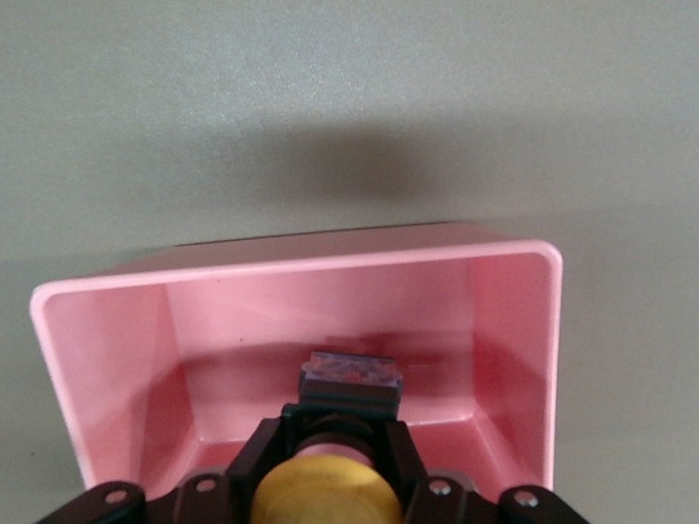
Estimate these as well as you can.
1. In this image, which is closer: the surface at (418,120) or the yellow button at (327,519)?
The yellow button at (327,519)
2. Range to the surface at (562,361)?
About 216 millimeters
3. Work out how much farther the surface at (604,464) lies from the camera than the surface at (76,24) does.
About 49 millimeters
4. Please compute the straight-line distance between the surface at (213,102) and the yellow button at (327,519).
About 150 millimeters
